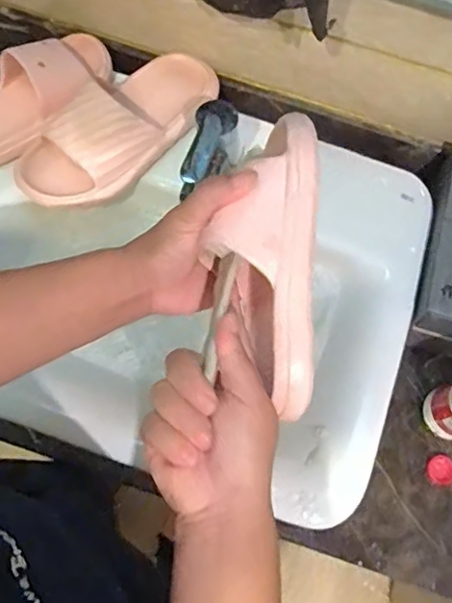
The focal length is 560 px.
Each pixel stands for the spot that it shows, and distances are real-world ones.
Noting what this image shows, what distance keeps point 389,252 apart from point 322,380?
174 mm

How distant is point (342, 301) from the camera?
2.218 feet

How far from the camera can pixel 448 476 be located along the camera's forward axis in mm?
673

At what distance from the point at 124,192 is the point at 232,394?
39.2 cm

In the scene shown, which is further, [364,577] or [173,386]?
[364,577]

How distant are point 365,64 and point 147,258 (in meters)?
0.410

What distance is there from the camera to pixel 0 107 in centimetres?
67.1

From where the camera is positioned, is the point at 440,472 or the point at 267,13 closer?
the point at 267,13

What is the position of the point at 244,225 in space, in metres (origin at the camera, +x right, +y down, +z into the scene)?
(0.013, -0.053, 0.387)

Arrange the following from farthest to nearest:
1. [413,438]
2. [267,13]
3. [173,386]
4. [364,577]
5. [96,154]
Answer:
[364,577] → [413,438] → [96,154] → [267,13] → [173,386]

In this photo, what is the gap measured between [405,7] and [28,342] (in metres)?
0.473

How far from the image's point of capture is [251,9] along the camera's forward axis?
1.777 feet

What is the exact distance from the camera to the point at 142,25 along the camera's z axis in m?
0.716

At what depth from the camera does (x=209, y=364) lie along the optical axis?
0.383 m

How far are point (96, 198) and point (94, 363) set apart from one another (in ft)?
0.617

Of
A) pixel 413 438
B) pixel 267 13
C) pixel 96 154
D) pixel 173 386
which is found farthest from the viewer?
pixel 413 438

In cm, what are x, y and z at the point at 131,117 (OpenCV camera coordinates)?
(-10.5, -20.4, 62.3)

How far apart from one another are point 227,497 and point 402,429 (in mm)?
418

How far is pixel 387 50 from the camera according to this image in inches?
24.07

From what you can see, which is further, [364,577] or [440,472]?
[364,577]

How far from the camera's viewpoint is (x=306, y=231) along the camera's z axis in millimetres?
382

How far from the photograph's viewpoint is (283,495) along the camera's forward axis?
57.3 cm

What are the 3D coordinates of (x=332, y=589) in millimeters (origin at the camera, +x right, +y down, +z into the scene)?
(230, 616, 1239)
